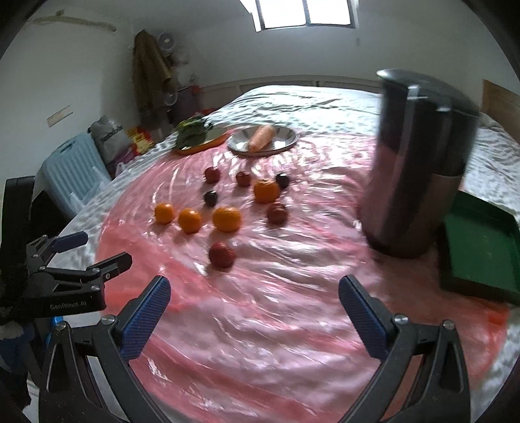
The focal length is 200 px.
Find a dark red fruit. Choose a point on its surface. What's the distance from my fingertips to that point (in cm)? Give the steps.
Where the fingertips would meet: at (256, 273), depth ≈ 12.9 cm
Dark red fruit: at (223, 256), depth ≈ 24.5 cm
Ahead = object depth - fingertip depth = 24.5 - 12.9 = 11.6 cm
Right of the fingertips ≈ -4.0 cm
Down from the fingertips ≈ 1.1 cm
Distance = sqrt(ahead^2 + right^2 + down^2) = sqrt(11.6^2 + (-4.0)^2 + 1.1^2) = 12.3 cm
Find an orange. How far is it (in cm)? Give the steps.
Pixel: (226, 219)
Opposite edges: (212, 219), (241, 219)
Size in pixels = 241 - 212 = 29 px
Physical size ≈ 4.4 cm
Distance from the camera = focal length * physical size / size in pixels = 200 * 4.4 / 29 = 30.3 cm
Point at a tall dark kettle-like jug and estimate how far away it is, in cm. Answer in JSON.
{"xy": [392, 219], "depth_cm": 20.2}
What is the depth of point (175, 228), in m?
0.33
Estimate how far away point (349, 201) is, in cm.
31.8
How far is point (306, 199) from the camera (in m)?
0.32
